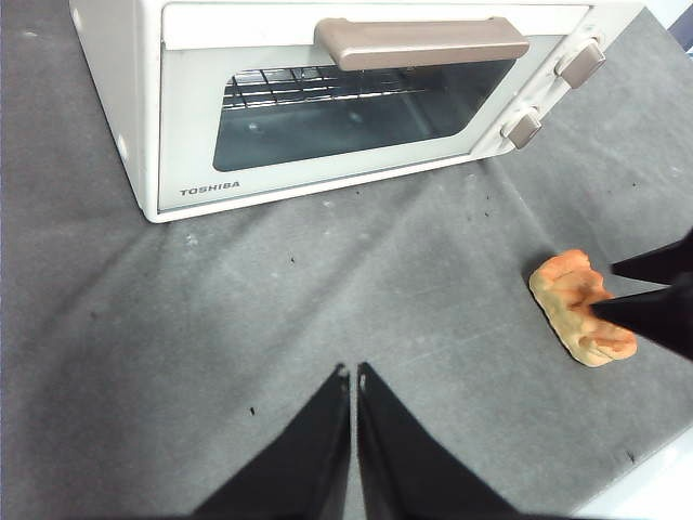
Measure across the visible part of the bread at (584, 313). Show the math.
True span ≈ 10.2 cm
Endpoints: (551, 257), (612, 360)
Span in the image = √((612 − 551)² + (360 − 257)²) = 120 px
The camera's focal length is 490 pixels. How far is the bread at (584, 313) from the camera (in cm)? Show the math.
Depth = focal length × true span / span in the image = 490 × 10.2 / 120 = 41.6 cm
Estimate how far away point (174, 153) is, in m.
0.289
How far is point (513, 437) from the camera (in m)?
0.389
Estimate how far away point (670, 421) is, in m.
0.452
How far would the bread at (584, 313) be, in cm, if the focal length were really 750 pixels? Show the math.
Depth = focal length × true span / span in the image = 750 × 10.2 / 120 = 63.7 cm
